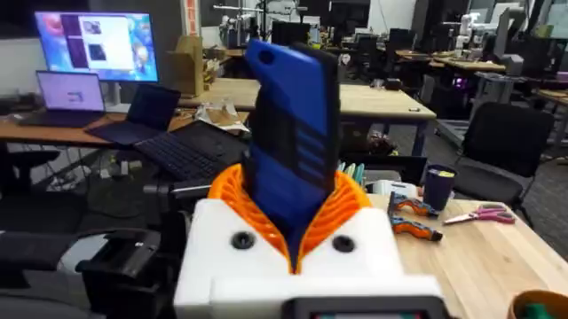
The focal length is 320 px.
- Do you think the point at (131,130) or the point at (31,274) is closer to the camera?
- The point at (31,274)
- Is the distance from the camera to the point at (399,225) greater than the distance to the point at (223,38)?
- No
- Compute the norm of the vector from the point at (117,153) to the point at (131,130). Answer in centimeters. Roughly is fine. Write numbers in words.
- One hundred forty-six centimetres
- Guess how far the point at (437,148) is from the lens. Answer in centimeters. Roughly is fine. Write numbers in words.
- Three hundred sixty centimetres
- How much is the distance from the point at (215,83) to the point at (399,225)? Answer in centimeters. Roughly is fine. Write numbers in words.
- Two hundred thirty centimetres
- What's the depth to the point at (215,83)? Answer in centimeters. Roughly is fine. Write numbers in words.
- Two hundred seventy-four centimetres
